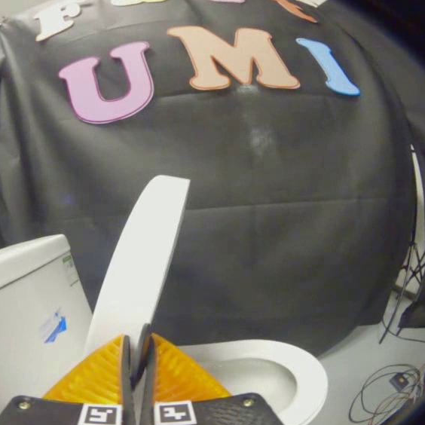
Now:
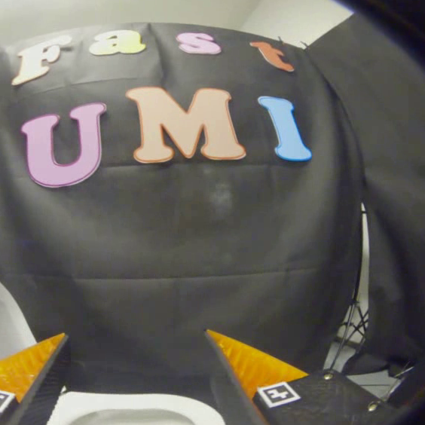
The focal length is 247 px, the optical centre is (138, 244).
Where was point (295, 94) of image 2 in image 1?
[327, 40]
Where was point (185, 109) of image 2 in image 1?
[231, 44]
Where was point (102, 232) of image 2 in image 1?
[168, 163]
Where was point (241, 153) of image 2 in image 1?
[296, 83]
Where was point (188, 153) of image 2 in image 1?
[245, 81]
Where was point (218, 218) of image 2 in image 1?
[283, 144]
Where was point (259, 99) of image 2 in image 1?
[297, 40]
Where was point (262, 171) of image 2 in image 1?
[319, 101]
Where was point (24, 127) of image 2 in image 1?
[61, 73]
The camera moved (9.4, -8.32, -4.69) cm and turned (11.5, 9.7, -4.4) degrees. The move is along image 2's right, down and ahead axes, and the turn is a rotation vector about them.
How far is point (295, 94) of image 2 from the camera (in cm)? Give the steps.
Match in image 1: (327, 40)
Lens distortion: too large to triangulate
Estimated depth: about 69.9 cm
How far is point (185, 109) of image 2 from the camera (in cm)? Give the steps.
Match in image 1: (231, 44)
Lens distortion: too large to triangulate
Estimated depth: about 74.1 cm
